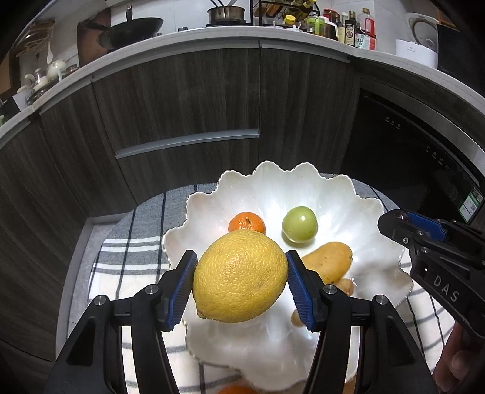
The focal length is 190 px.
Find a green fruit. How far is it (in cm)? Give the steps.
Position in the image: (300, 224)
Edge pixels: (300, 206), (300, 244)
Apparent size = 244 - 206 = 38 px
True size ≈ 4.8 cm
Distance = focal length * true size / apparent size = 190 * 4.8 / 38 = 24.0 cm
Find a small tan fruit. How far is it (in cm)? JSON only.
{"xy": [346, 286], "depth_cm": 17.3}
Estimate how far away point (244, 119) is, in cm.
62.4
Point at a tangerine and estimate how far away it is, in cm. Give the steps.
Position in the image: (247, 223)
Edge pixels: (229, 221), (264, 223)
Apparent size = sqrt((264 - 229)^2 + (223 - 221)^2) = 35 px
True size ≈ 4.3 cm
Distance = focal length * true size / apparent size = 190 * 4.3 / 35 = 23.3 cm
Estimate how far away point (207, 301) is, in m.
0.086
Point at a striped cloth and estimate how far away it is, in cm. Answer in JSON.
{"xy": [130, 264], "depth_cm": 23.2}
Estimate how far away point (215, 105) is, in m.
0.571
